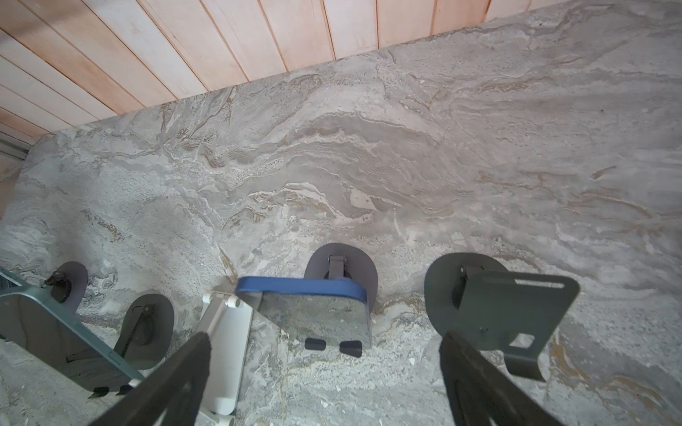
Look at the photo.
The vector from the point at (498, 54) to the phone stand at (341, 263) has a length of 31 centimeters.
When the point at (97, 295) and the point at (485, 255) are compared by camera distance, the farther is the point at (97, 295).
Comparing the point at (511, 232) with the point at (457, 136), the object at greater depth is the point at (457, 136).
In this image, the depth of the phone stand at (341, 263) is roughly 25 centimeters.
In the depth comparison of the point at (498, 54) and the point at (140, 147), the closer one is the point at (498, 54).
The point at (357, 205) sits 29 centimeters from the camera.
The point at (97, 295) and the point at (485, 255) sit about 50 centimeters from each other.
